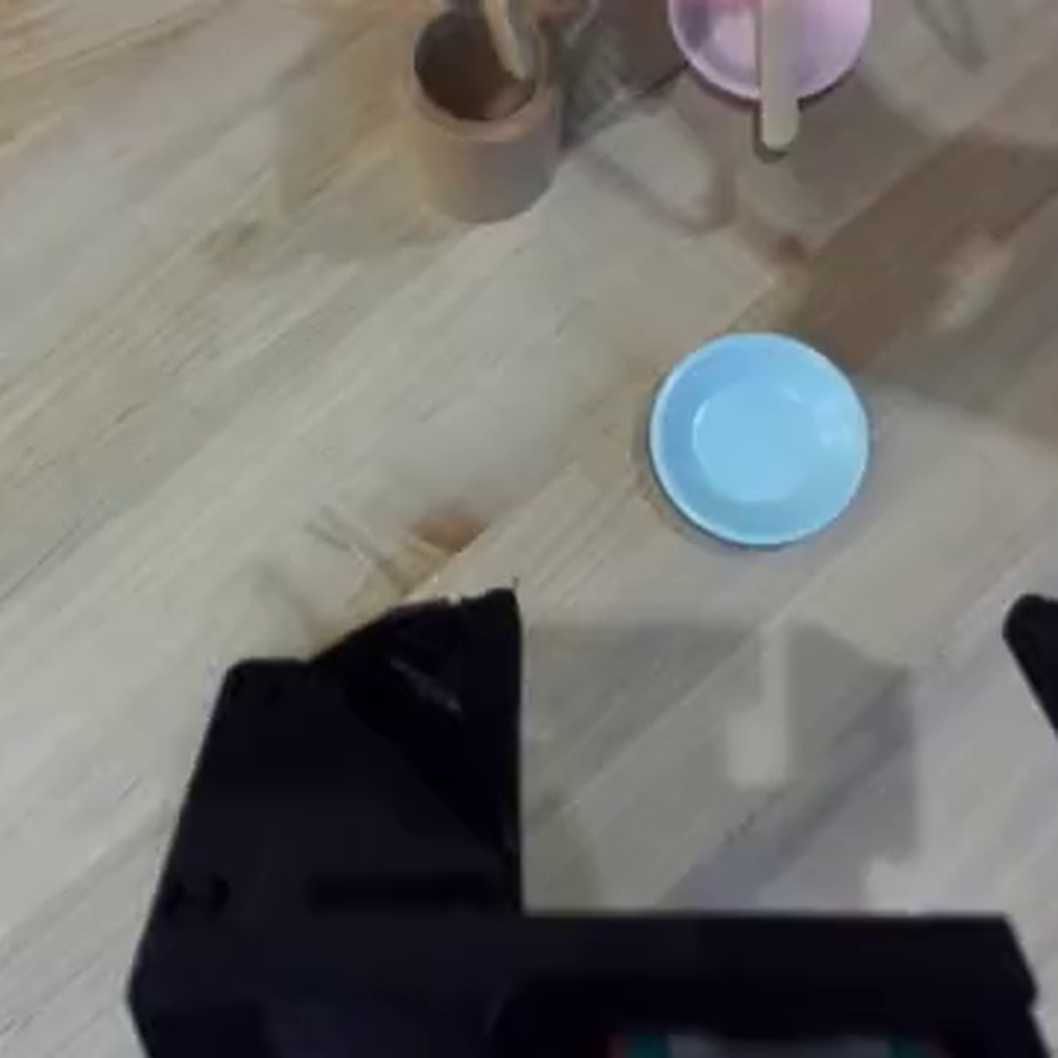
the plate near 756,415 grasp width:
7.9 centimeters.
